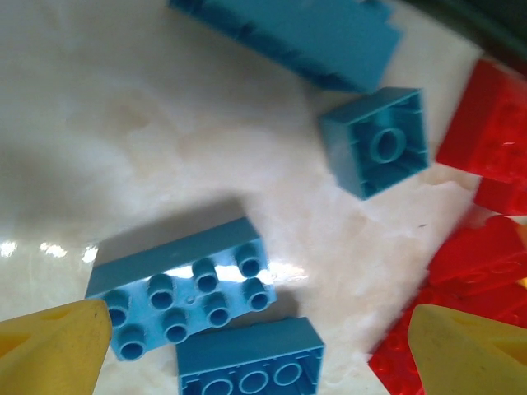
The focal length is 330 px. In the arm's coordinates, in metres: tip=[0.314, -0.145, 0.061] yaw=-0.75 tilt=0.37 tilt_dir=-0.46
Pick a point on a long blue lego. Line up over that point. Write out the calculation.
Long blue lego: at (184, 287)
Where the gripper would land: (234, 269)
Error right in the image: about -0.019 m
Error up in the image: about -0.005 m
Image right, in the arm's axes = (cos(yaw), sin(yaw)) = (cos(-0.75), sin(-0.75)) = (0.732, -0.682)
Image up, in the arm's axes = (-sin(yaw), cos(yaw)) = (0.682, 0.732)
Move = error right * image right + error up * image up = -0.019 * (0.732, -0.682) + (-0.005) * (0.682, 0.732) = (-0.017, 0.009) m
Goal = tip + move = (0.314, -0.145) + (-0.017, 0.009) = (0.297, -0.136) m
Length of the move = sqrt((-0.017)^2 + 0.009^2) = 0.019 m
Already lined up (within 0.02 m)? 0.019 < 0.02, so yes
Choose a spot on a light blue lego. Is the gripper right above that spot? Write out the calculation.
Light blue lego: at (374, 139)
Where the gripper would land: (234, 269)
Error right in the image: about 0.053 m
Error up in the image: about 0.045 m
Image right, in the arm's axes = (cos(yaw), sin(yaw)) = (cos(-0.75), sin(-0.75)) = (0.732, -0.682)
Image up, in the arm's axes = (-sin(yaw), cos(yaw)) = (0.682, 0.732)
Move = error right * image right + error up * image up = 0.053 * (0.732, -0.682) + 0.045 * (0.682, 0.732) = (0.069, -0.003) m
Goal = tip + move = (0.314, -0.145) + (0.069, -0.003) = (0.383, -0.148) m
Length of the move = sqrt(0.069^2 + (-0.003)^2) = 0.069 m
Lined up (within 0.02 m)? 0.069 >= 0.02, so no
